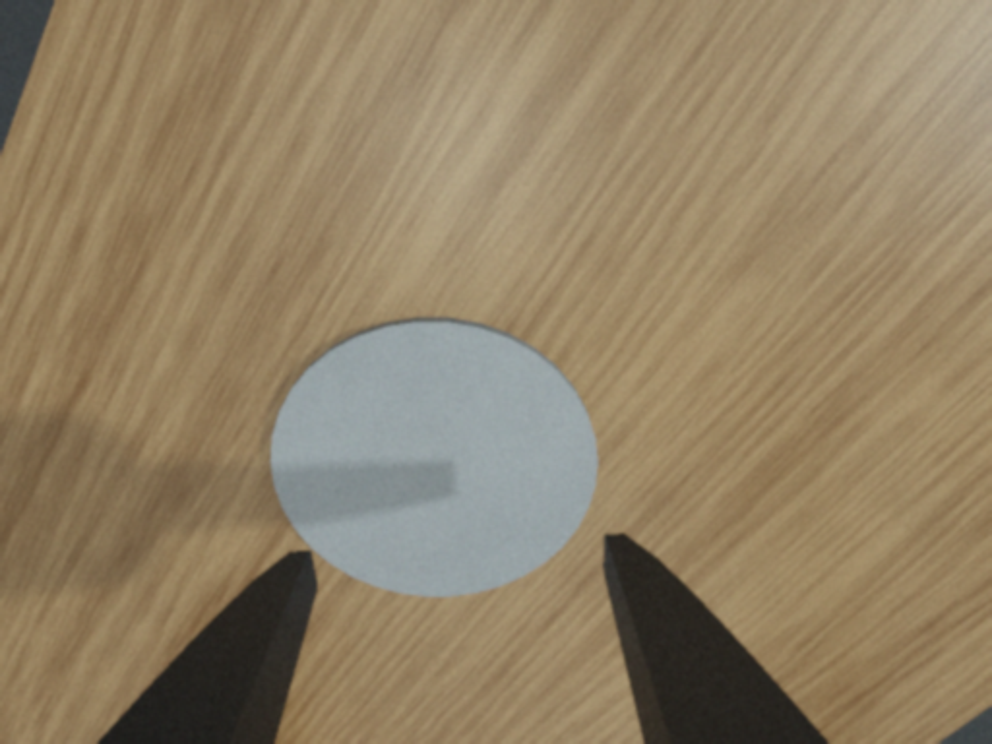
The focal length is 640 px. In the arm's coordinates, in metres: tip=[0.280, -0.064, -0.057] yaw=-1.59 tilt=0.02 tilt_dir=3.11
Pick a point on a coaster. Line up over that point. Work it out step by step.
Coaster: at (434, 456)
Spot straight below the gripper: (462, 469)
Gap right in the picture ≈ -0.008 m
Gap up in the picture ≈ 0.005 m
Picture right, in the arm's axes = (cos(yaw), sin(yaw)) = (cos(-1.59), sin(-1.59)) = (-0.019, -1.000)
Picture up, in the arm's axes = (-sin(yaw), cos(yaw)) = (1.000, -0.019)
Move = gap right × picture right + gap up × picture up = -0.008 × (-0.019, -1.000) + 0.005 × (1.000, -0.019) = (0.005, 0.008) m
New position = tip + move = (0.280, -0.064) + (0.005, 0.008) = (0.285, -0.056) m
Distance to move = √(0.005² + 0.008²) = 0.009 m
Lined up already (within 0.02 m)? 0.009 < 0.02, so yes
